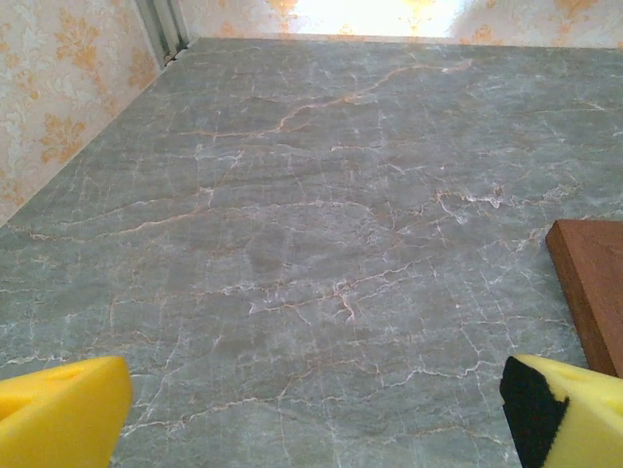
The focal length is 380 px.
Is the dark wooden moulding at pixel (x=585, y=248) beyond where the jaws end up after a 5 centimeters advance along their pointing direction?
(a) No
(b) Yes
b
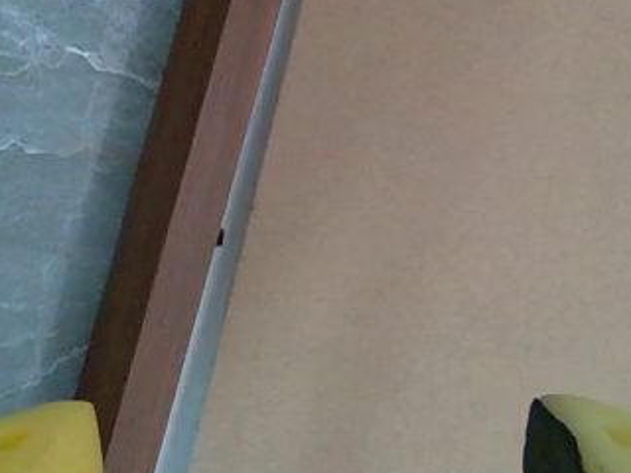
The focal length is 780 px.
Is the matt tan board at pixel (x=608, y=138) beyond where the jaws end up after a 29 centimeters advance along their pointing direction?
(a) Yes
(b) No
b
